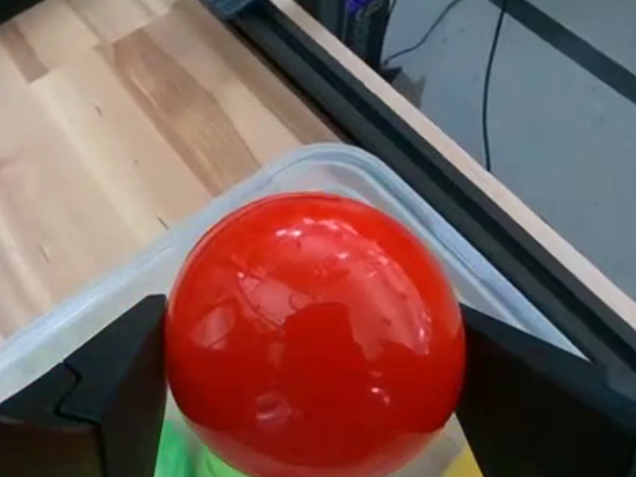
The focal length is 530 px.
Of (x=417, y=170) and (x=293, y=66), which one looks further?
(x=293, y=66)

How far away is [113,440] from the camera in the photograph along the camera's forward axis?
64mm

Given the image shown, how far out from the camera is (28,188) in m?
0.25

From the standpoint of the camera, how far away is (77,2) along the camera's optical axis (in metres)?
0.31

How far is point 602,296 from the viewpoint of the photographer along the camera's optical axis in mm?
221

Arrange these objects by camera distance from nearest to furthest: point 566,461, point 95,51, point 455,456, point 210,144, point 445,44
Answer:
point 566,461
point 455,456
point 210,144
point 95,51
point 445,44

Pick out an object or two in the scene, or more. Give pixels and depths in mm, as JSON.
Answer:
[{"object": "round toy fruit", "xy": [313, 342], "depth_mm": 79}]

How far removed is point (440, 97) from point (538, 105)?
227 mm

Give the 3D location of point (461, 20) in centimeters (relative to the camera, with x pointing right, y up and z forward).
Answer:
(37.1, 57.1, 143.2)

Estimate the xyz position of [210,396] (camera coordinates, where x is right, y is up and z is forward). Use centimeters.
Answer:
(-1.7, -2.5, 8.1)

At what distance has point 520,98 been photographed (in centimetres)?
132.7

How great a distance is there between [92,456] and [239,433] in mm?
28

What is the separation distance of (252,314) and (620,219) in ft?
4.24

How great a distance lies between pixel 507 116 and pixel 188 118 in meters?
1.17

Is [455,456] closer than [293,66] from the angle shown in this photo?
Yes

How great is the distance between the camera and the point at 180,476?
0.545ft

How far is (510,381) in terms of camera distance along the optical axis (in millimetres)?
89

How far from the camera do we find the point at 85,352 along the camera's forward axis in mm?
76
